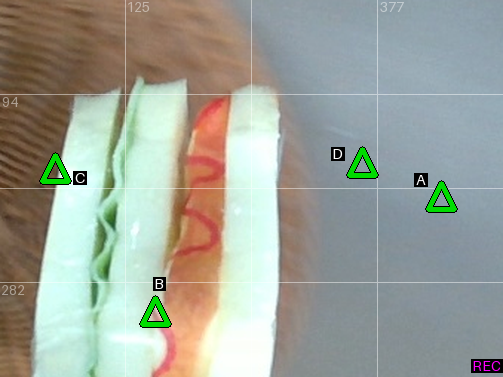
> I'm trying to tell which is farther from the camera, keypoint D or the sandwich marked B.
Keypoint D.
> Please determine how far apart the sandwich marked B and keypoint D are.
About 198 millimeters.
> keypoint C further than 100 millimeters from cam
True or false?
True.
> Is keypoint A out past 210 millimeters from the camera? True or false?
True.
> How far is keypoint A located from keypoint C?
About 189 millimeters.
